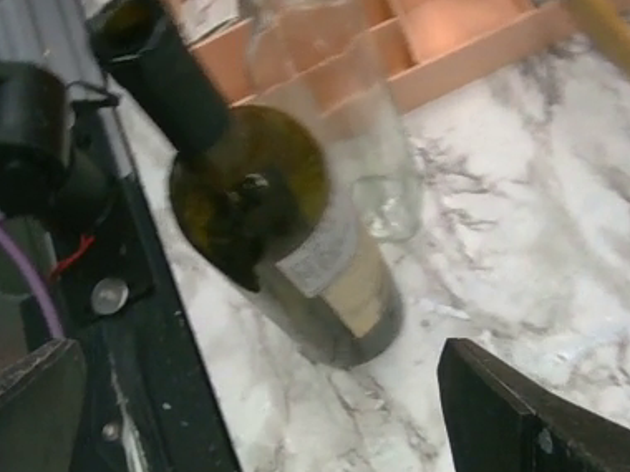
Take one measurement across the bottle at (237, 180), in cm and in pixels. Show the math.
Actual size ≈ 6.7 cm
Edges: (175, 217), (312, 138)
Size in pixels = sqrt((312 - 175)^2 + (217 - 138)^2) = 158 px
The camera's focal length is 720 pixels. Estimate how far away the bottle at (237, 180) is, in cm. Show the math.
Depth = focal length * actual size / size in pixels = 720 * 6.7 / 158 = 30.5 cm
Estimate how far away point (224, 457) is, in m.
0.471
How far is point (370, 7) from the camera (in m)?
0.498
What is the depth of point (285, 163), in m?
0.295
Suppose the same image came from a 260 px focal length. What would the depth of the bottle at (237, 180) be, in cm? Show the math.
Depth = focal length * actual size / size in pixels = 260 * 6.7 / 158 = 11.0 cm
